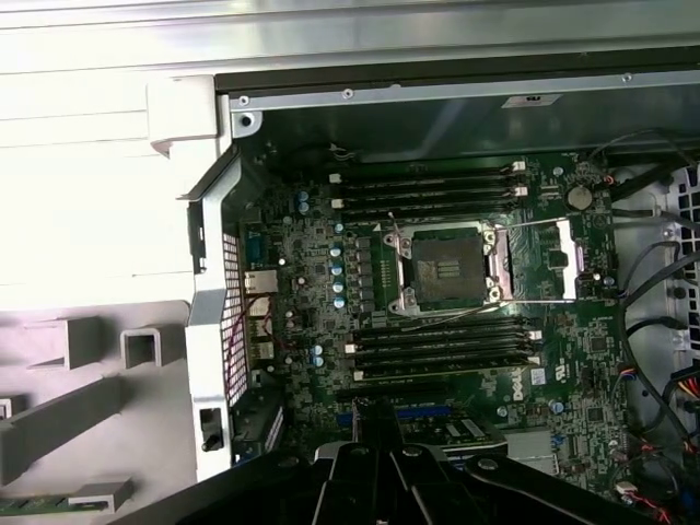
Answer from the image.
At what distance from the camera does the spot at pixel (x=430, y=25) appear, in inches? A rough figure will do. About 15 inches
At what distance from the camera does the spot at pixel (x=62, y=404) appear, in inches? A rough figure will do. About 11 inches
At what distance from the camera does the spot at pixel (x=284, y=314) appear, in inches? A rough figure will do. About 14 inches
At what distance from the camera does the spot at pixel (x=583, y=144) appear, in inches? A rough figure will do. About 14 inches
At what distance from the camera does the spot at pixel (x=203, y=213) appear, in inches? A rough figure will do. About 9 inches
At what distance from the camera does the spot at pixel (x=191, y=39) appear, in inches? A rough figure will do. About 15 inches
